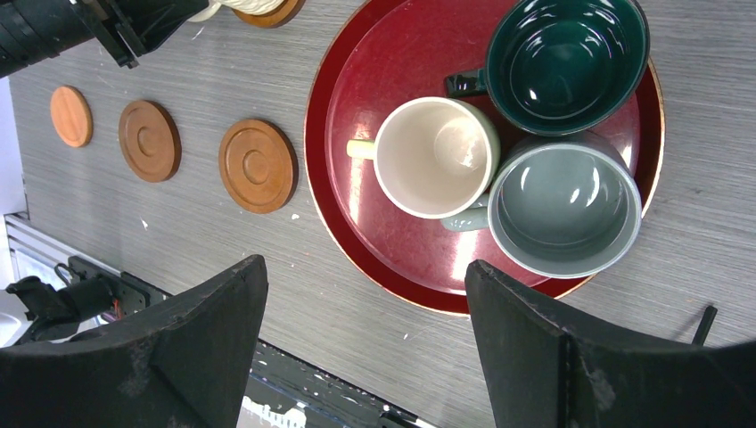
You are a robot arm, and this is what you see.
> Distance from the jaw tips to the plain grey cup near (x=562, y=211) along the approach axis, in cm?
12.7 cm.
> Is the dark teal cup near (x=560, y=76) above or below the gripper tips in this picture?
Above.
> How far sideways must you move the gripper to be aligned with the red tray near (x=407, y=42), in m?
Right 0.035 m.
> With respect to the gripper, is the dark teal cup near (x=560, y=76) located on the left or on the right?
Right.
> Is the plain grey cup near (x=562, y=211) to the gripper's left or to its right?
Right.
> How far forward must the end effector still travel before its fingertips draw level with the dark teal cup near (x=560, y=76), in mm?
192 mm.
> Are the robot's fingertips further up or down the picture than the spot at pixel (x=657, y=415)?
Up.
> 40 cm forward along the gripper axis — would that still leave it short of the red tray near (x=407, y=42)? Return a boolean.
False
